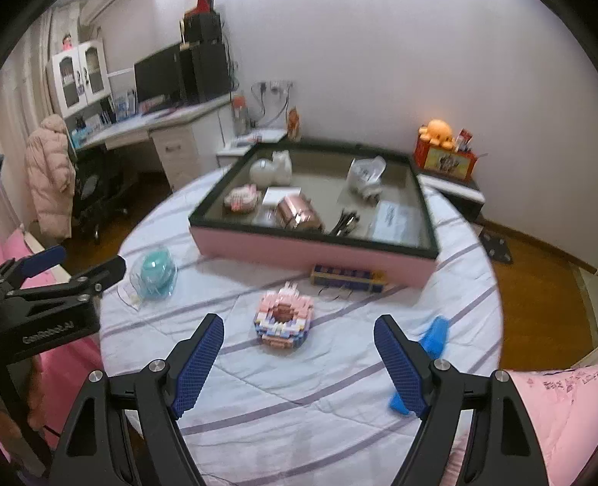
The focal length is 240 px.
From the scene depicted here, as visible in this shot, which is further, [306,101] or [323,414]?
[306,101]

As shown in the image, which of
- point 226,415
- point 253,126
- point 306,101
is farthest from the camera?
point 253,126

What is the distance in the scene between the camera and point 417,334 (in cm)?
20.1

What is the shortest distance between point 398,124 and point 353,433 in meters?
1.439

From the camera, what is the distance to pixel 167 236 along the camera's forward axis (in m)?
0.317

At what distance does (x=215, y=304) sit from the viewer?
23.7 cm

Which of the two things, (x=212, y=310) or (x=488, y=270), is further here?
(x=488, y=270)

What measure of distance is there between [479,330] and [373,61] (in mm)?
1344

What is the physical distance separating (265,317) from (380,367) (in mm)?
115

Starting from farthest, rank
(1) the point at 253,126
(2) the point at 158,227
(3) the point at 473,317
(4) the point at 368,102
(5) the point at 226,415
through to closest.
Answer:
(1) the point at 253,126 > (4) the point at 368,102 > (2) the point at 158,227 > (3) the point at 473,317 > (5) the point at 226,415

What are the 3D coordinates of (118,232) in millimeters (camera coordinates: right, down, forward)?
(-1438, -108, 1480)

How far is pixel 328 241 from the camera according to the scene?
8.99 inches

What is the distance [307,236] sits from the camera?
23.1 cm

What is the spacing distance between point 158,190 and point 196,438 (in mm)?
2192

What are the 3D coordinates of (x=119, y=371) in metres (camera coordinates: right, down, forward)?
(-0.195, 0.134, 0.170)

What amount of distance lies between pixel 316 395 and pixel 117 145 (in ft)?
5.612

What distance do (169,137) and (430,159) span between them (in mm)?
1368

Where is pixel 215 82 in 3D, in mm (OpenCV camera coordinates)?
(-473, -929, 1062)

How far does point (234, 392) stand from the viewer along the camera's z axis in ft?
0.556

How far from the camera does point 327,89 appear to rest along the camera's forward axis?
1.153 meters

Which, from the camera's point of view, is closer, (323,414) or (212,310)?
(323,414)

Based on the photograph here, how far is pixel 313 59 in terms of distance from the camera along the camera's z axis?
3.401 feet

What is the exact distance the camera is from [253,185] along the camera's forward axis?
0.359 metres
